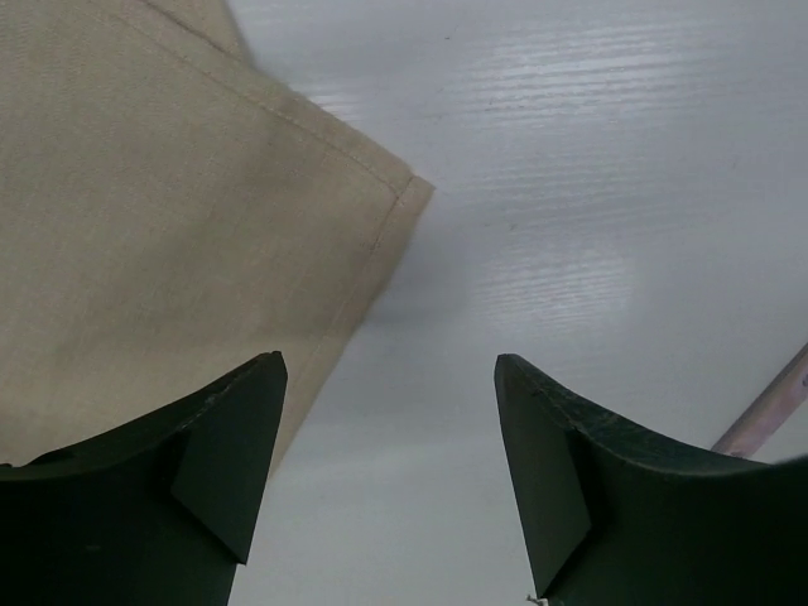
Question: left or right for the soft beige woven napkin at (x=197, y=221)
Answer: Relative to the gripper, the soft beige woven napkin at (x=197, y=221) is on the left.

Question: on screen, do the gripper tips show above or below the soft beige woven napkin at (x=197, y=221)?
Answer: The gripper tips appear below the soft beige woven napkin at (x=197, y=221) in the 2D image.

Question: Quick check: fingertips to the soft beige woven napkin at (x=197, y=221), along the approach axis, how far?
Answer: To be level with the soft beige woven napkin at (x=197, y=221), the gripper must still advance 6.0 cm.

